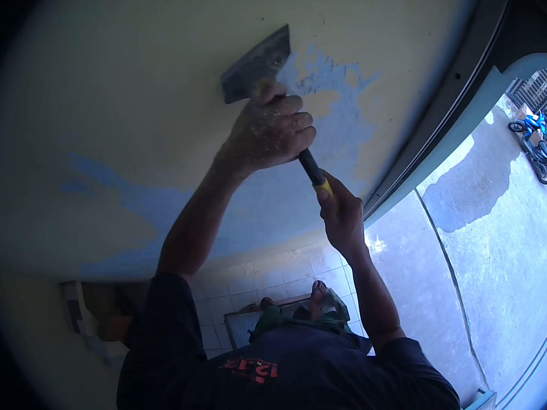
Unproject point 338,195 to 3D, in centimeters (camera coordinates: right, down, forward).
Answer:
(9.6, -1.3, 29.9)

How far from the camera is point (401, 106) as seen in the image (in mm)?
326

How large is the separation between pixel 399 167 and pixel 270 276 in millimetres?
1873

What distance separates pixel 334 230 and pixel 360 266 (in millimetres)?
82

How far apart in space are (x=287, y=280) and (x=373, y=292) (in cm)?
190.0

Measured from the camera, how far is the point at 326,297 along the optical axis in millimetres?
1360

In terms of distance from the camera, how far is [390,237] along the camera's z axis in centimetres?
214.5

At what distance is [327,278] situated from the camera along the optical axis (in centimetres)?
207.7

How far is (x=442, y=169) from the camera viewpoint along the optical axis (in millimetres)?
2471

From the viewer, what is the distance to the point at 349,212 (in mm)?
301

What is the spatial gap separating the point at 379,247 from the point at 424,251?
0.649 meters

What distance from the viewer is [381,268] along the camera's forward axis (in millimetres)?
2035

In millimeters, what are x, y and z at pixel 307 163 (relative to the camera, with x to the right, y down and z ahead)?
(43, -54, 268)

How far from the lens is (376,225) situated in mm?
2234

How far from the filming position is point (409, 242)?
6.818 feet

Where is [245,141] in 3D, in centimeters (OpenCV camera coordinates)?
(-3.3, -7.3, 23.3)
